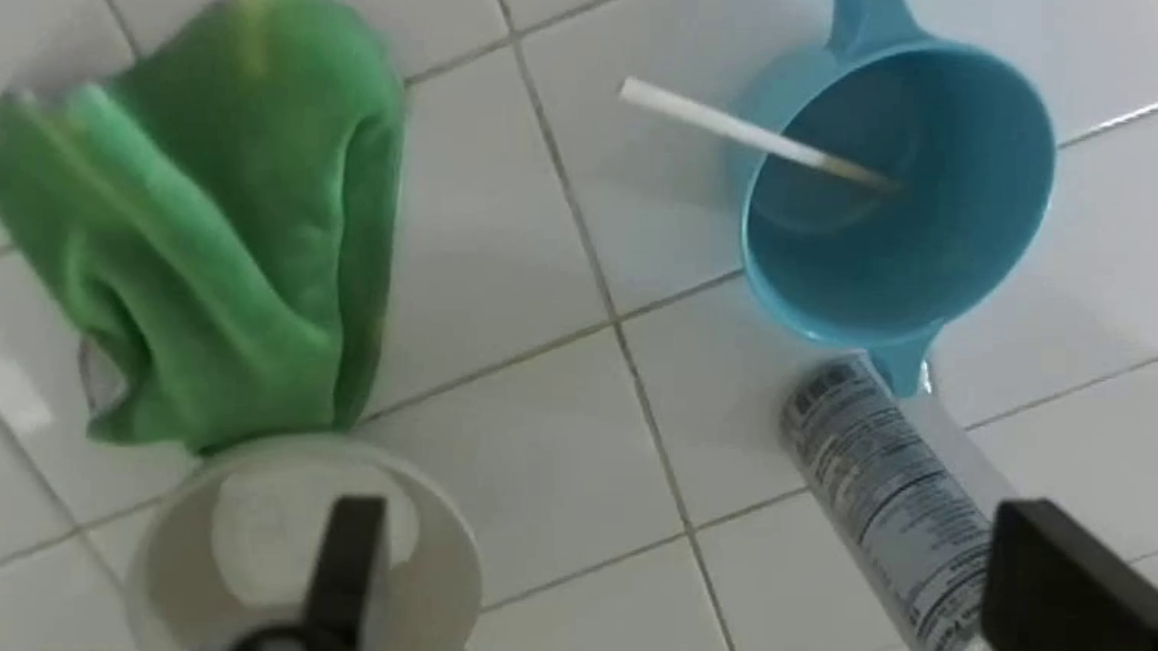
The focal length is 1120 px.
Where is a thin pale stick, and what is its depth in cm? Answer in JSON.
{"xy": [749, 135], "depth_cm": 34.3}
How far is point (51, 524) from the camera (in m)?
0.441
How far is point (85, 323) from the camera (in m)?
0.383
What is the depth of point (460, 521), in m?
0.400
